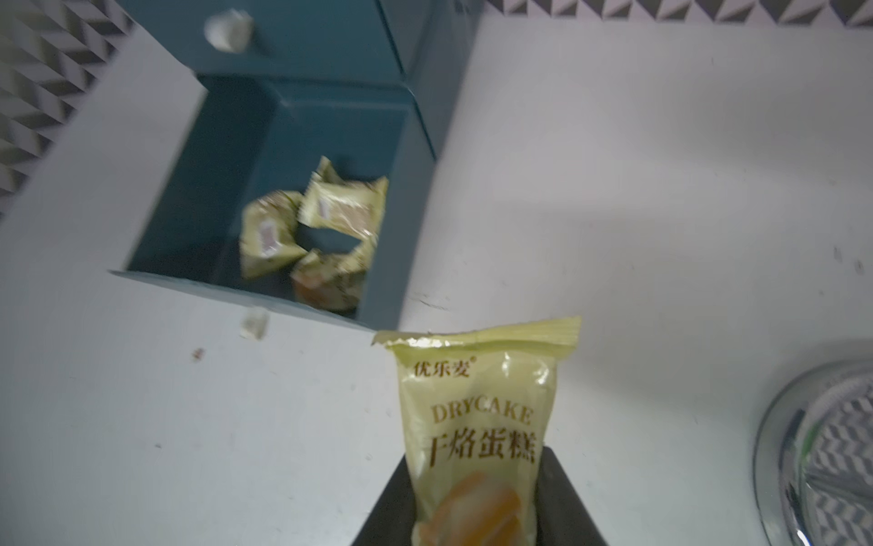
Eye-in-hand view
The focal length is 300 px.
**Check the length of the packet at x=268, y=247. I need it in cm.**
6.4 centimeters

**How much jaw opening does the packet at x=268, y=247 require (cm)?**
4.2 centimeters

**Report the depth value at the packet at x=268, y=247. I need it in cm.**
23.3 centimeters

